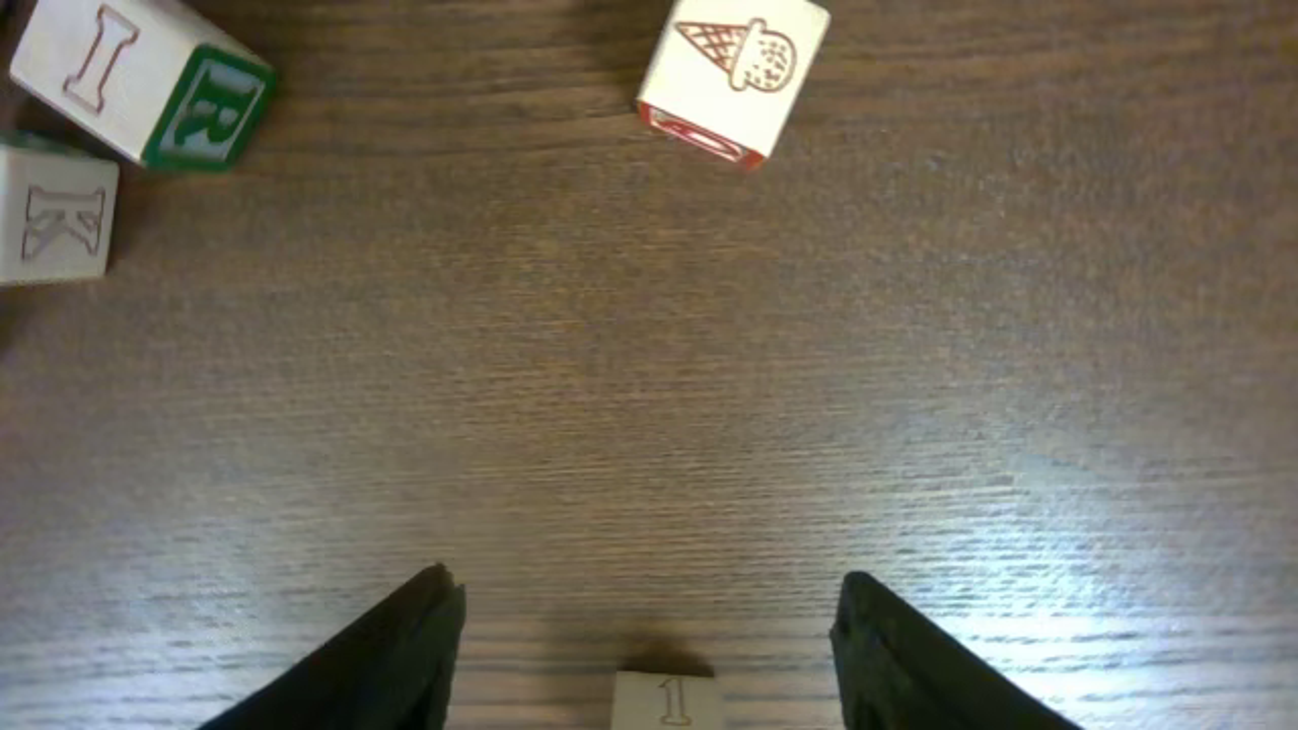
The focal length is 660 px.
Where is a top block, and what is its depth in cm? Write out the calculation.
Pixel: (737, 43)
Edge pixels: (662, 34), (796, 93)
Size in the image = √((796 − 662)² + (93 − 34)²) = 146 px
True size ≈ 3.0 cm
Distance = focal length × true size ÷ size in the image = 660 × 3.0 ÷ 146 = 13.6 cm
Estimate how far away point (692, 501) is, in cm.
18.6
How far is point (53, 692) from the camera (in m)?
0.20
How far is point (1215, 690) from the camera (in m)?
0.19
